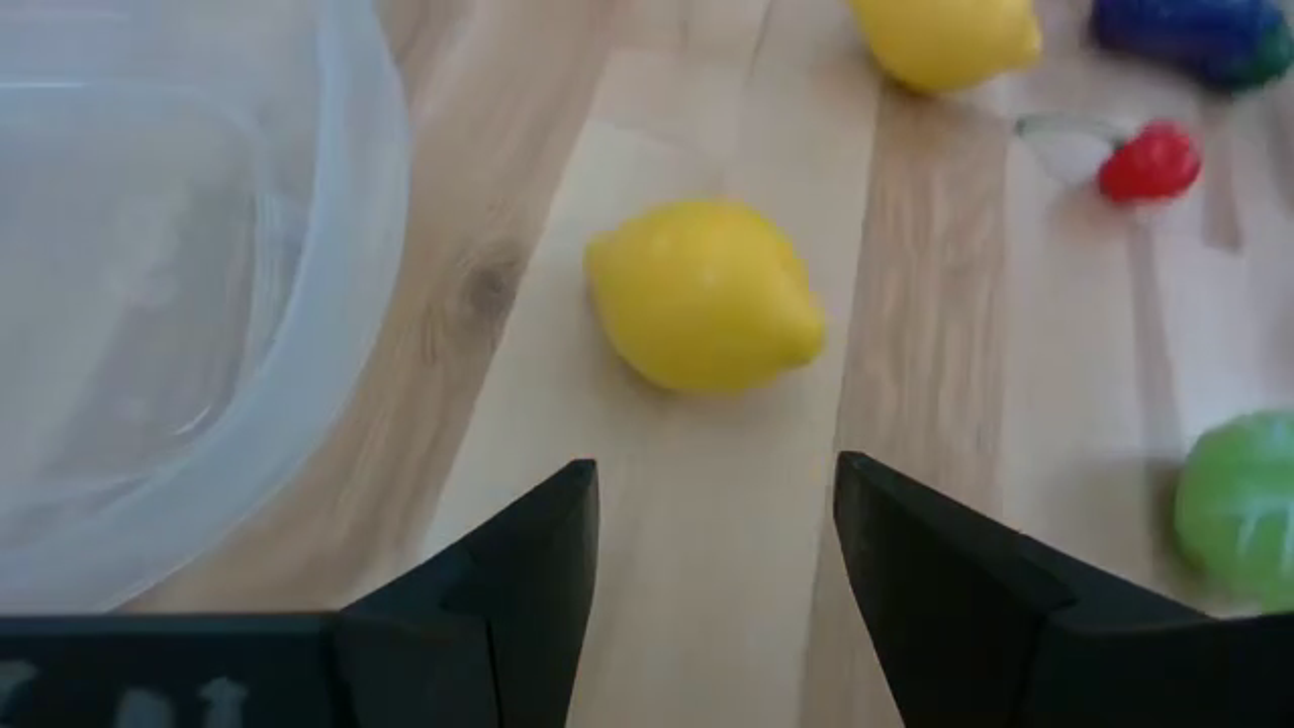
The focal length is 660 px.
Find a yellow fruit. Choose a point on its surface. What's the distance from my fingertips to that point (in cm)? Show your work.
Where the fingertips would meet: at (714, 485), depth ≈ 11.0 cm
Yellow fruit: at (702, 296), depth ≈ 13.9 cm
Ahead = object depth - fingertip depth = 13.9 - 11.0 = 2.9 cm
Right of the fingertips ≈ 0.0 cm
Down from the fingertips ≈ -3.5 cm
Straight-line distance = sqrt(ahead^2 + right^2 + down^2) = sqrt(2.9^2 + 0.0^2 + (-3.5)^2) = 4.5 cm
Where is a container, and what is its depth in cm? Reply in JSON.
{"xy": [205, 132], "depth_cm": 16.6}
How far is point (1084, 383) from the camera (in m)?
0.19
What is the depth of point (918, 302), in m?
0.19
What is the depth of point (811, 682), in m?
0.14
